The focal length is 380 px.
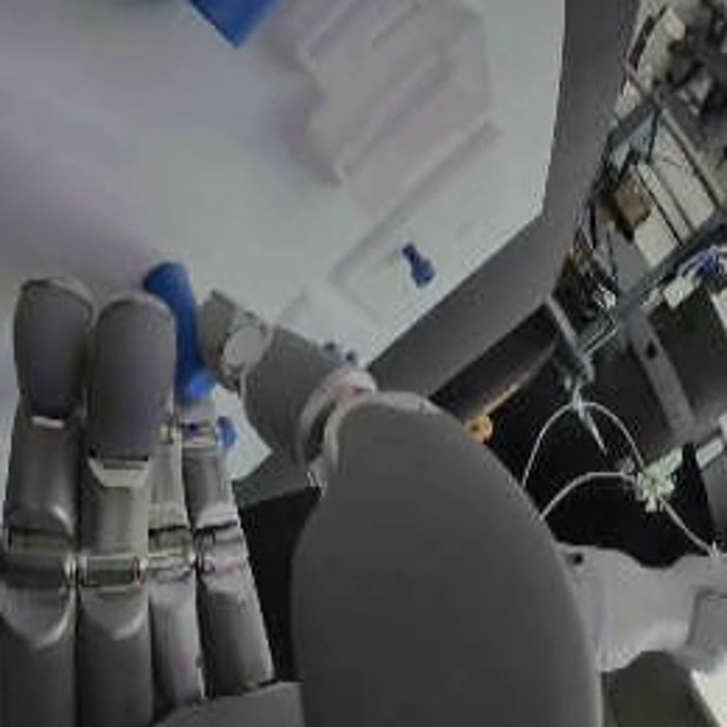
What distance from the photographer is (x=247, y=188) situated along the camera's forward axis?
0.438 ft

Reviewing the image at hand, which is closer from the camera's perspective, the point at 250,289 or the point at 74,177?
the point at 74,177

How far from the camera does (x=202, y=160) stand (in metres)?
0.113

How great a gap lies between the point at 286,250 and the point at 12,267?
116mm

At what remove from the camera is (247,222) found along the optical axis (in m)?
0.145

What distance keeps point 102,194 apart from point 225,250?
0.059m

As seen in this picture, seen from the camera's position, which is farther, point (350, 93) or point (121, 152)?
point (350, 93)

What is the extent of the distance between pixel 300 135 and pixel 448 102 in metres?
0.072

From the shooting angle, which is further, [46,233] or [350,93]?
[350,93]

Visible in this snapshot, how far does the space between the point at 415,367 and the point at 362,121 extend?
384mm

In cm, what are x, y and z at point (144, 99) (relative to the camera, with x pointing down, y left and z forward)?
(-6.3, 5.6, 8.6)

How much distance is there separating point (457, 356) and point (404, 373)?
0.159 meters

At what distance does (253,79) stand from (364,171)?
7.1 centimetres

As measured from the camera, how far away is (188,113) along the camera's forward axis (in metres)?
0.098

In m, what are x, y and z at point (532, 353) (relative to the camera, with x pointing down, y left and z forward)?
(-0.050, -0.645, 1.399)

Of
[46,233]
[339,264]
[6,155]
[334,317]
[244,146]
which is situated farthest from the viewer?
[334,317]

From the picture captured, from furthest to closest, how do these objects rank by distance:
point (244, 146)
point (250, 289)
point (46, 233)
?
1. point (250, 289)
2. point (244, 146)
3. point (46, 233)

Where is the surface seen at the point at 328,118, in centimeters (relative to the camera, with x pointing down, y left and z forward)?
(-7.4, 1.0, 13.3)

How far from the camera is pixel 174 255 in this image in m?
0.129

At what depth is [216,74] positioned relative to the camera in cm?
9.6

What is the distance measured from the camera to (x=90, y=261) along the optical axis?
0.331ft

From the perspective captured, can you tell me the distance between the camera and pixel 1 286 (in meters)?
0.078

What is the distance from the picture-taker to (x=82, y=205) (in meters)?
0.088
